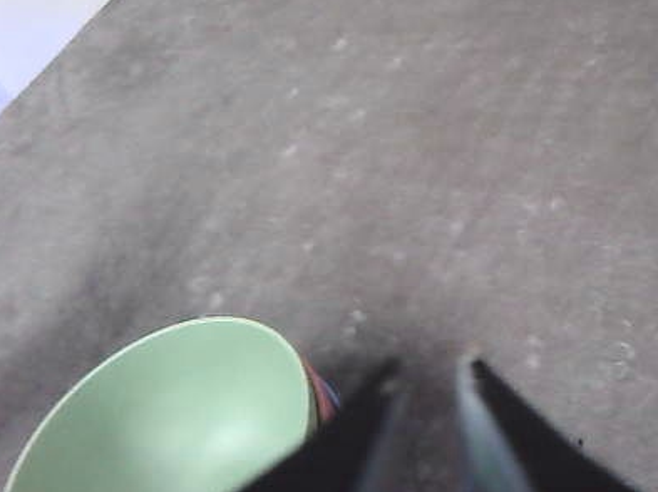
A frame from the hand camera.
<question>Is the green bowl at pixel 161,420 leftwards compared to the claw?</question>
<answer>yes</answer>
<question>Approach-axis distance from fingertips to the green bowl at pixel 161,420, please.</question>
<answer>around 24cm</answer>
